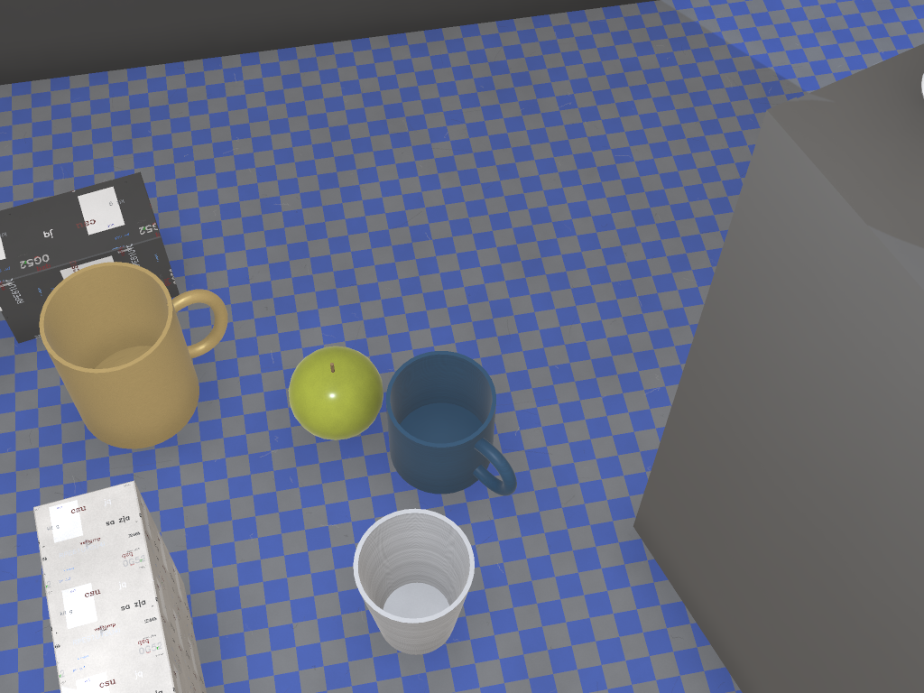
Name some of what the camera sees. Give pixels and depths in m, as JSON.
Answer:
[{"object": "cup", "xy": [414, 577], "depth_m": 0.900}, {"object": "mug", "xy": [443, 415], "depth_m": 0.976}]

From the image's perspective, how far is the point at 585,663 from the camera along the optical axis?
881 millimetres

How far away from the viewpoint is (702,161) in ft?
3.656

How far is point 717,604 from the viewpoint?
84.5cm

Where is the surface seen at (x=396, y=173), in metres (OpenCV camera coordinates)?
(-0.057, -0.149, 1.103)

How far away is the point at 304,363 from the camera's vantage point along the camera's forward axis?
93.8cm

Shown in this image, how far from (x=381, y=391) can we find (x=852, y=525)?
1.330 ft

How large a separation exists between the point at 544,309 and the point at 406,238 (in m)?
0.133

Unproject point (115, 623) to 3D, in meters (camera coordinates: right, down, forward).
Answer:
(-0.194, 0.155, 0.714)

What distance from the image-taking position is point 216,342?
38.32 inches

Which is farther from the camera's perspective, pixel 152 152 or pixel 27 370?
pixel 152 152

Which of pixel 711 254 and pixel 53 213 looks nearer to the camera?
pixel 53 213

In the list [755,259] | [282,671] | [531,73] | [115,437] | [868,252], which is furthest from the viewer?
[531,73]

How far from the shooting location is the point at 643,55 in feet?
3.867

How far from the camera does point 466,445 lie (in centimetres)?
88.7

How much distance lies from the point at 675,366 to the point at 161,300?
0.397 meters

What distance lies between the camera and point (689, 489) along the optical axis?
0.806 m

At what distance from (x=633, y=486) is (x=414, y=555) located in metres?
0.182
